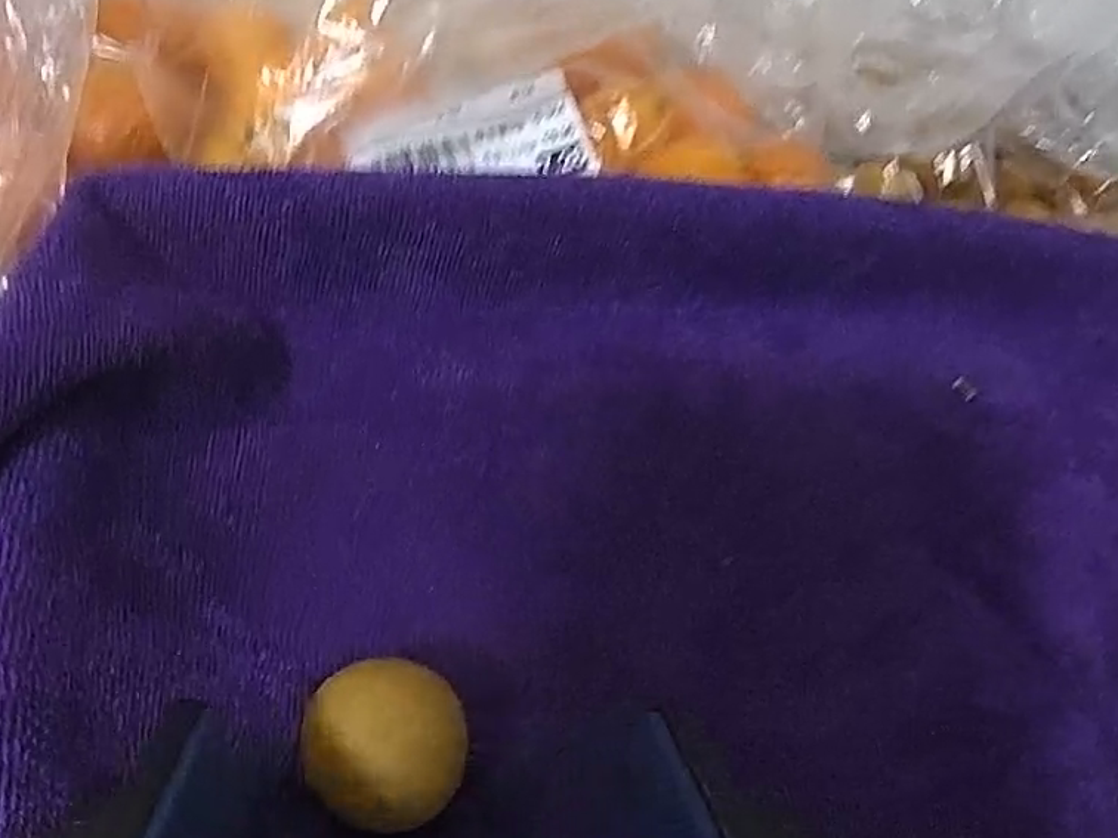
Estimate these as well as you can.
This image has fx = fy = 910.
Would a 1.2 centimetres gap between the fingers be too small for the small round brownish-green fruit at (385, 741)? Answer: yes
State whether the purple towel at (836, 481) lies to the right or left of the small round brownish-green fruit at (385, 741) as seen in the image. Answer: right
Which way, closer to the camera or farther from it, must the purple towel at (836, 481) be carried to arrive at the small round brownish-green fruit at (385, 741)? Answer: closer
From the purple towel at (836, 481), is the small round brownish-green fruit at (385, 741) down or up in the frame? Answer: down
